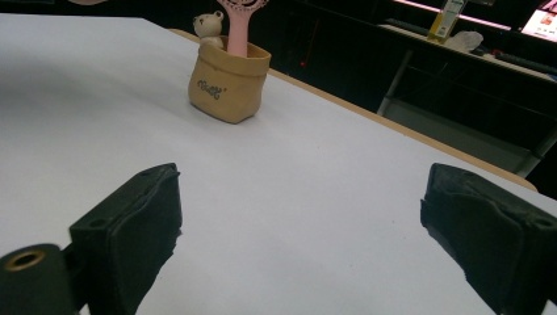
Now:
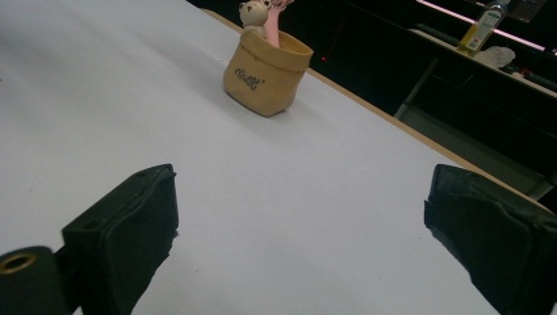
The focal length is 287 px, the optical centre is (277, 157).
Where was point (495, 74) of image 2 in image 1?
[468, 58]
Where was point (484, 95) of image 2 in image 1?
[461, 79]
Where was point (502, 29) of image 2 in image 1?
[467, 14]
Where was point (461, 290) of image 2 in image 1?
[437, 268]
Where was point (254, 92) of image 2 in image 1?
[218, 101]
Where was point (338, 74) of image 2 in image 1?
[318, 77]
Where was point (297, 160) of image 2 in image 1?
[266, 162]
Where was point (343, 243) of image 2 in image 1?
[314, 236]
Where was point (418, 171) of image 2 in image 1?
[392, 158]
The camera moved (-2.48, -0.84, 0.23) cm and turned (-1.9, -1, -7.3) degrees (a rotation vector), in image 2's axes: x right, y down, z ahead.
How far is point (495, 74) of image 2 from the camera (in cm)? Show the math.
In image 1: (468, 58)
Lens distortion: small
Corrected for the turn = (468, 58) rotated by (1.9, 1, 7.3) degrees = (489, 72)
Disparity in x = 489 - 495 = -6 px, too small to triangulate
Depth by eye ≈ 96.6 cm
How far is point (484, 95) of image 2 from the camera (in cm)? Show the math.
In image 1: (461, 79)
Lens distortion: small
Corrected for the turn = (461, 79) rotated by (1.9, 1, 7.3) degrees = (479, 93)
Disparity in x = 479 - 484 = -5 px, too small to triangulate
Depth by eye ≈ 148.7 cm
